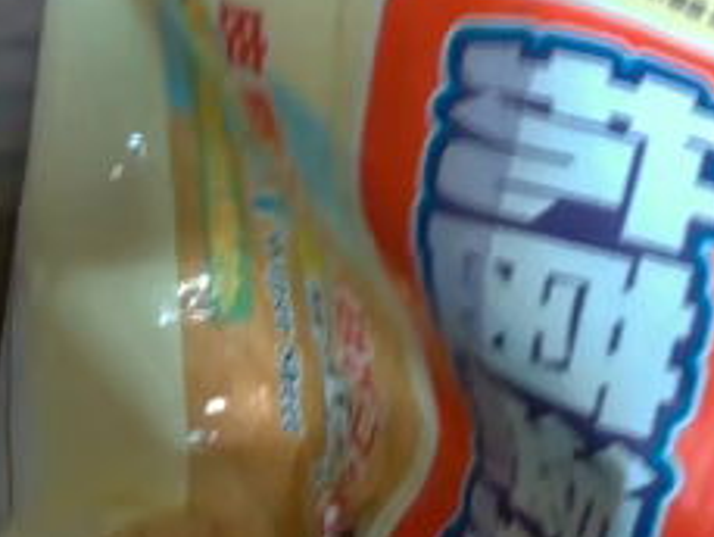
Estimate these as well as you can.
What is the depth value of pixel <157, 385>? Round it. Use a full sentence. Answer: The depth of pixel <157, 385> is 13 centimeters.
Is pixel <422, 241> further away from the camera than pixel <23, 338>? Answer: No.
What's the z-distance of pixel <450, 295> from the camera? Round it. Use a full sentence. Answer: Along the camera's viewing axis, pixel <450, 295> is 9 centimeters out.
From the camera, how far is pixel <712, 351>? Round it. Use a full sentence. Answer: The z-distance from the camera to pixel <712, 351> is 8 centimeters.
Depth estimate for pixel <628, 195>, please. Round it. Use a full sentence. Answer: Pixel <628, 195> is at a depth of 8 centimeters.
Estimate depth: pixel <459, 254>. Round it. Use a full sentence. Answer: From the lens, pixel <459, 254> is about 9 centimeters away.
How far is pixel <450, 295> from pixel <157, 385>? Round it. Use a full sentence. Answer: Pixel <450, 295> and pixel <157, 385> sit about 5 centimeters from each other.
